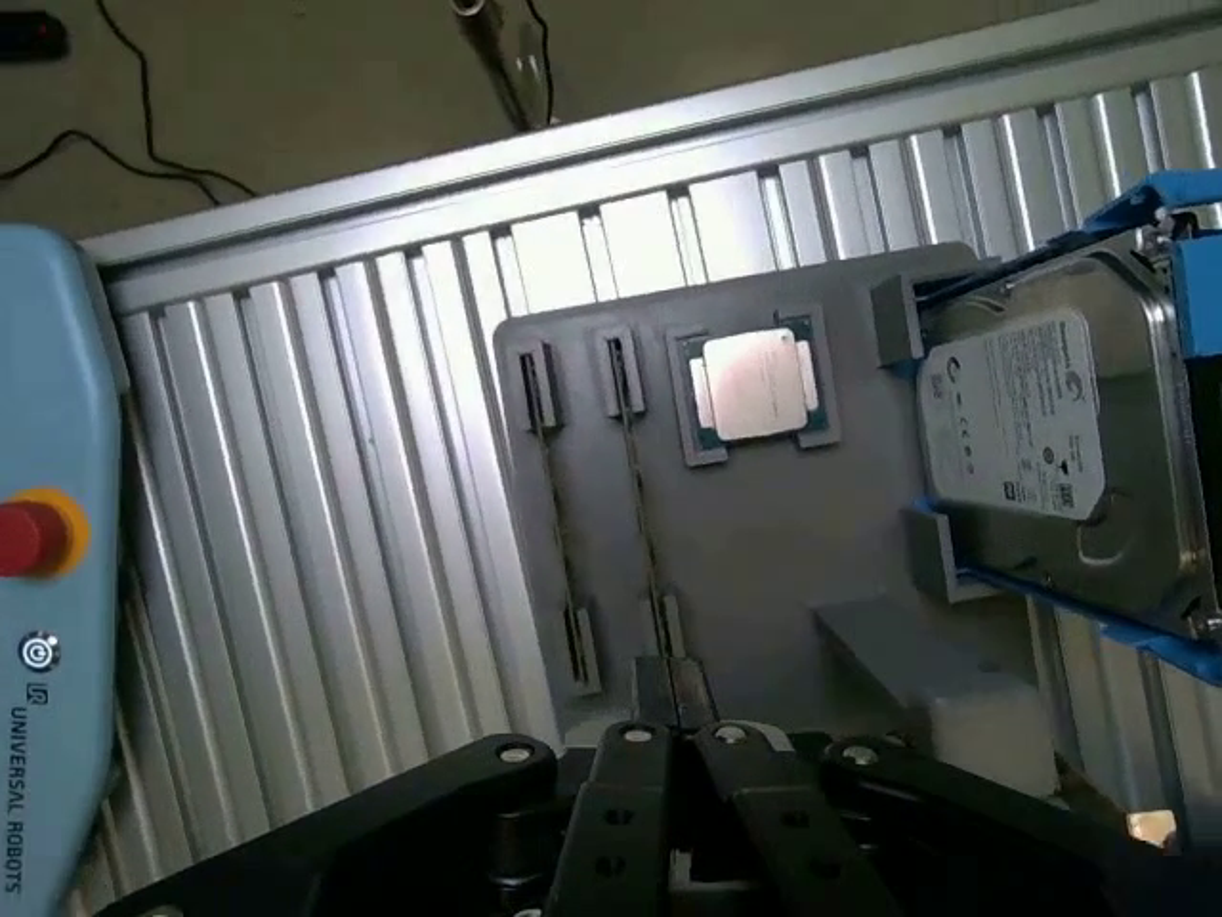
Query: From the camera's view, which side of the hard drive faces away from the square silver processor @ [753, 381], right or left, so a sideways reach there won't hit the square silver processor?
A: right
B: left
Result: A
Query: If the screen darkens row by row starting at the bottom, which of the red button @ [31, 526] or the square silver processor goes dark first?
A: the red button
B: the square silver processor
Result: A
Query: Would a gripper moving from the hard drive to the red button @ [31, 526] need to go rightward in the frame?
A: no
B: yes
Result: A
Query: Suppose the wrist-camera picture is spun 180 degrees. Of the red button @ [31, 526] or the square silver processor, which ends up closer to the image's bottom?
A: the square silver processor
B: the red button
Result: A
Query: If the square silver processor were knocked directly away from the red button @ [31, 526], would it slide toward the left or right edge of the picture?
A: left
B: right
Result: B
